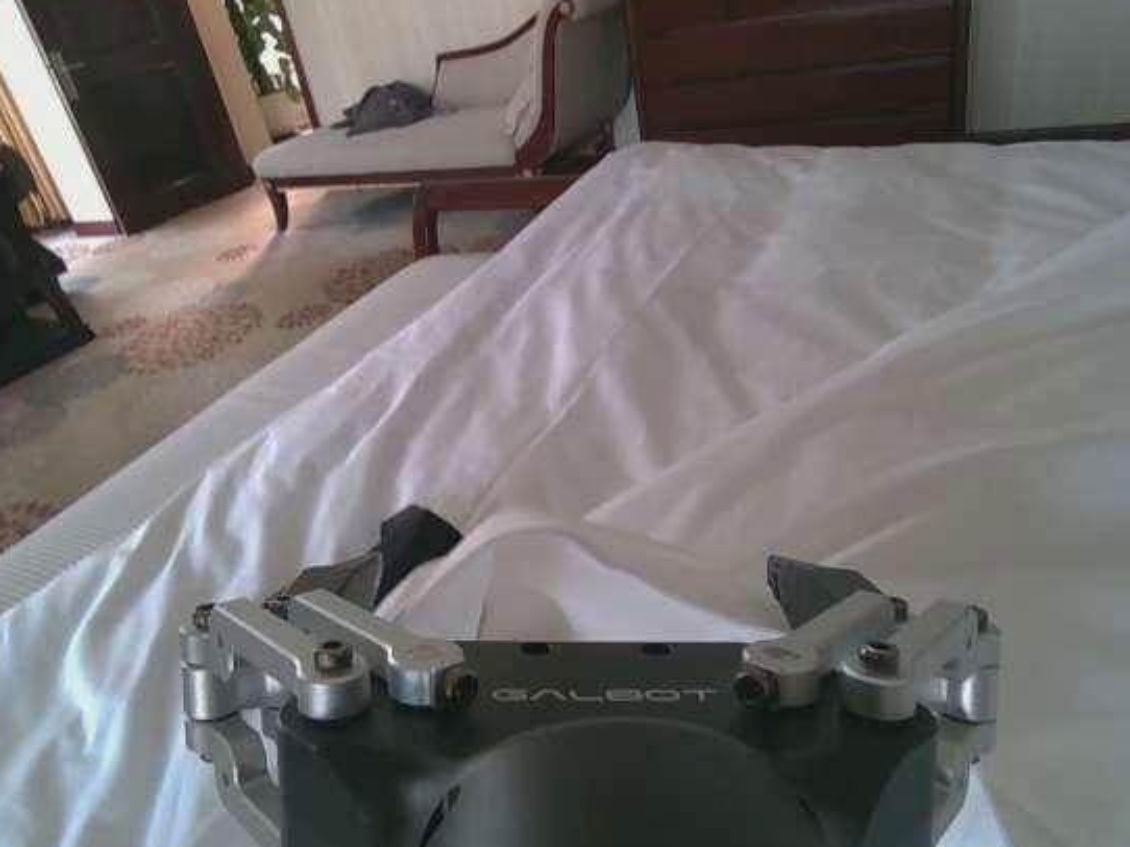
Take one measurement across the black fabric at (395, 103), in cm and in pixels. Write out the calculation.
Real span ≈ 45.1 cm
Edges: (343, 114), (431, 97)
Span in pixels = √((431 - 343)² + (114 - 97)²) = 90 px
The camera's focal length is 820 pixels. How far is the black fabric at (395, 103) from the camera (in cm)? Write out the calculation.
Distance from the camera = focal length × real span / span in pixels = 820 × 45.1 / 90 = 410.9 cm
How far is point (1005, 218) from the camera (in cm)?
107.0
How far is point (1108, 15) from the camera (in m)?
2.682
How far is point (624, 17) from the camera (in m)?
3.010
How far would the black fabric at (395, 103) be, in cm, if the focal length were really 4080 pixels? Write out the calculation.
Distance from the camera = focal length × real span / span in pixels = 4080 × 45.1 / 90 = 2044.5 cm
